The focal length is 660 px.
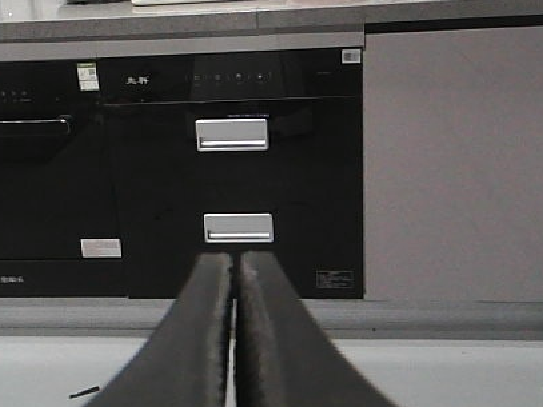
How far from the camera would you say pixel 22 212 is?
1.616 meters

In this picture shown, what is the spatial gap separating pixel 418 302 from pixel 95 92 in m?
0.920

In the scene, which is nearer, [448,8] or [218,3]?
[448,8]

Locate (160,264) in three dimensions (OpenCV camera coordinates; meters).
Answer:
(-0.277, 0.153, 1.664)

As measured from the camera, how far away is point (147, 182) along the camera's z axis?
156.4cm

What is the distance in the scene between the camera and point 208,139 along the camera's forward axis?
1508 millimetres

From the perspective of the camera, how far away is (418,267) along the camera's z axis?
1.619 metres

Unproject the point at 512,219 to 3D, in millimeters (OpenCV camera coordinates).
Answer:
(546, 33, 1548)

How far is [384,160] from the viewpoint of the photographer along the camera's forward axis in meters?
1.503

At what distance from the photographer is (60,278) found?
169.6 centimetres

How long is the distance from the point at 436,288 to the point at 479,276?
0.334 feet

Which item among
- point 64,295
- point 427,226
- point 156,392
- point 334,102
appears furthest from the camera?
point 64,295

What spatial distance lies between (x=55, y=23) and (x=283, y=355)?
145.6cm

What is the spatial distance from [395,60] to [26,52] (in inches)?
32.16

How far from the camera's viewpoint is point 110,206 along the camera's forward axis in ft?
5.239

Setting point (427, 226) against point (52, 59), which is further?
point (427, 226)

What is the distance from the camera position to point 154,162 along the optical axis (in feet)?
5.054

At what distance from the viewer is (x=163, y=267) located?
5.470 feet

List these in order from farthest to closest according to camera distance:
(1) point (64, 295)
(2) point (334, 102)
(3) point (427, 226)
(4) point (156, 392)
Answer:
(1) point (64, 295) → (3) point (427, 226) → (2) point (334, 102) → (4) point (156, 392)

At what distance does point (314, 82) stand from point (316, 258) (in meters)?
0.441

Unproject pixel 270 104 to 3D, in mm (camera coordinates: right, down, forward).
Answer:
(-2, -220, 1463)

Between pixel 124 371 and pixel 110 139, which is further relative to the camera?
pixel 110 139

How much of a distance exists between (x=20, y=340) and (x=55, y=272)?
0.219 metres
